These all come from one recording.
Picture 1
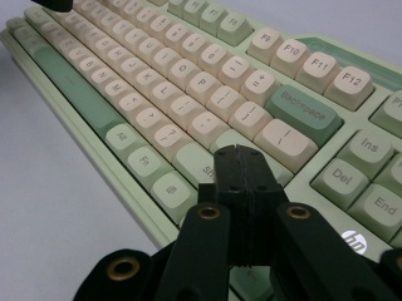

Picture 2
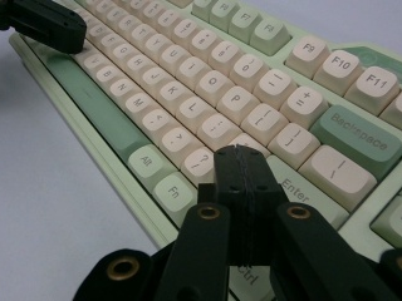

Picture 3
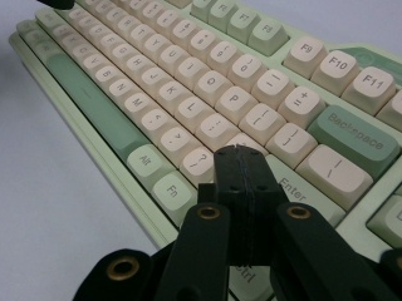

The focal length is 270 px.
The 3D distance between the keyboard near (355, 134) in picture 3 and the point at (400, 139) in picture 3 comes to 21 mm.
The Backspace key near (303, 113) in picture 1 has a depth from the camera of 133 mm.
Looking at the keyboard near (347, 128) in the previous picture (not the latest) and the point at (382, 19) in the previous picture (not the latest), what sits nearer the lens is the keyboard near (347, 128) in the previous picture (not the latest).
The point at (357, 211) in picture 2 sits 108 mm from the camera.
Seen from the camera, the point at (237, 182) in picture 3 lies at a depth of 73 mm.
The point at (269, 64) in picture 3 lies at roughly 156 mm from the camera.
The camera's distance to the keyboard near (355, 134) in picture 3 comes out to 116 mm.
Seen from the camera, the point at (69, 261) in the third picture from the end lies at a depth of 152 mm.
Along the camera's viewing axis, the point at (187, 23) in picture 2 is 179 mm out.
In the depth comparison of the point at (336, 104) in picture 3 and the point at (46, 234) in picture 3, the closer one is the point at (336, 104) in picture 3.
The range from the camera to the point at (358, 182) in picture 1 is 112 mm.
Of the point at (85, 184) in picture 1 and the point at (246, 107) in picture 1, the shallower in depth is the point at (246, 107) in picture 1.
